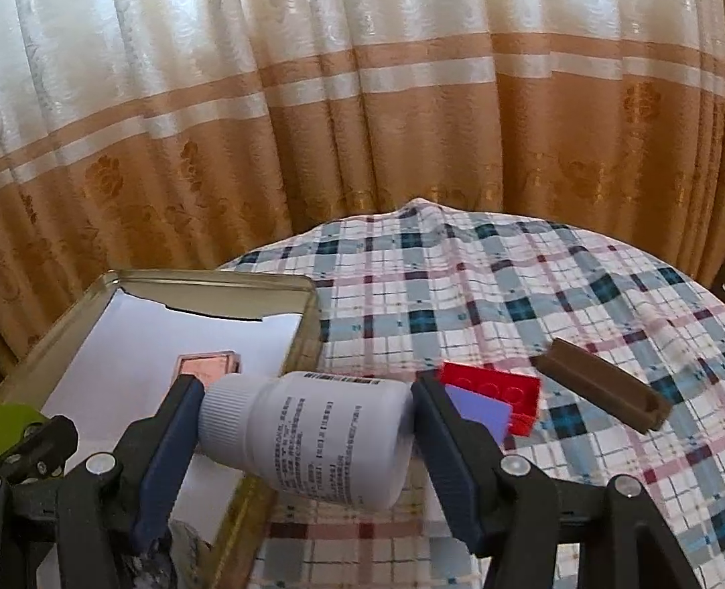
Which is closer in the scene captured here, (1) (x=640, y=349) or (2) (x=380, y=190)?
(1) (x=640, y=349)

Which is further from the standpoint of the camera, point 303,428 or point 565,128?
point 565,128

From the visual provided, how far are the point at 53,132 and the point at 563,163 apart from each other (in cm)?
85.8

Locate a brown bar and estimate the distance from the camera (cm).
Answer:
(602, 393), 22.1 cm

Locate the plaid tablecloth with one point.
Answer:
(675,512)

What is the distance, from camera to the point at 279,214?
60.8 centimetres

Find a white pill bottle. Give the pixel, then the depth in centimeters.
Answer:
(320, 440), 9.3 centimeters

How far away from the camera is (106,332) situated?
0.973ft

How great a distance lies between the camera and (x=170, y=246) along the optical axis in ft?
2.381

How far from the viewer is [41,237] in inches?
23.89

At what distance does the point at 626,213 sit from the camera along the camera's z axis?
2.251 feet

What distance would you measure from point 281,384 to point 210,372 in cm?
16.9

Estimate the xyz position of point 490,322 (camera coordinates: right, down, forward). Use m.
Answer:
(0.096, 0.021, 0.298)

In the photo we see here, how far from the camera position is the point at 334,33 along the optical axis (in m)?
0.458

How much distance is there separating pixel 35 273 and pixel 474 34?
964 millimetres

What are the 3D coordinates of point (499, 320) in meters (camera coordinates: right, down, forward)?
(0.104, 0.020, 0.301)

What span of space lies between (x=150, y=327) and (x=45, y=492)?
0.897 feet

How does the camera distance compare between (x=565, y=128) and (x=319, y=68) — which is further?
(x=565, y=128)

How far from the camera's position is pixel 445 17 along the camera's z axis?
42.8 centimetres

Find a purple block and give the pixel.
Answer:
(477, 409)

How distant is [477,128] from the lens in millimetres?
502
